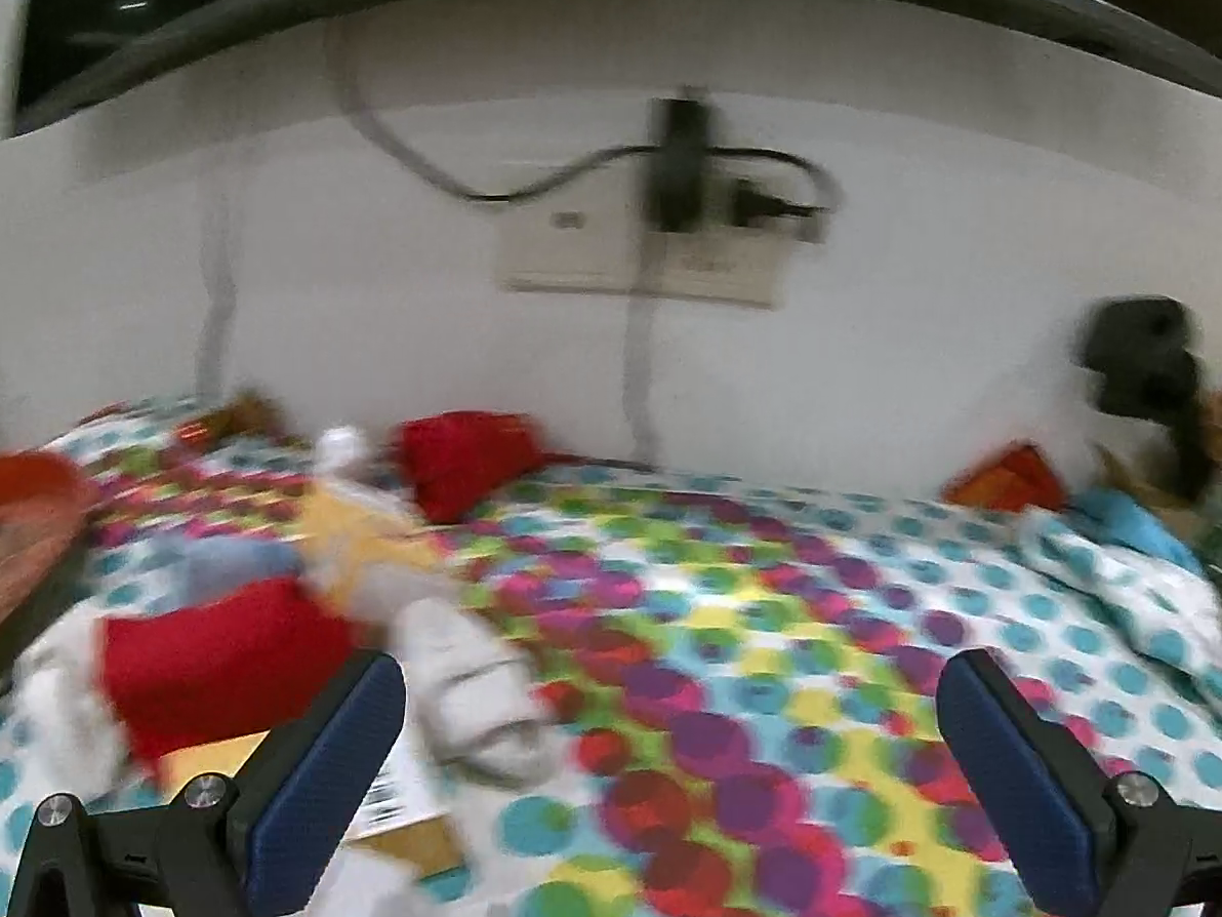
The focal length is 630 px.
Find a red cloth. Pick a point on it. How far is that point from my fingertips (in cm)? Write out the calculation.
Where the fingertips would meet: pixel (675, 646), depth ≈ 12.9 cm
Red cloth: pixel (453, 457), depth ≈ 32.6 cm
Ahead = object depth - fingertip depth = 32.6 - 12.9 = 19.7 cm
Right of the fingertips ≈ -11.7 cm
Down from the fingertips ≈ -4.4 cm
Distance = √(ahead² + right² + down²) = √(19.7² + (-11.7)² + (-4.4)²) = 23.3 cm
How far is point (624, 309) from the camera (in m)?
0.378
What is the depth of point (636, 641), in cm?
26.2
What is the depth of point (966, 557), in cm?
33.7
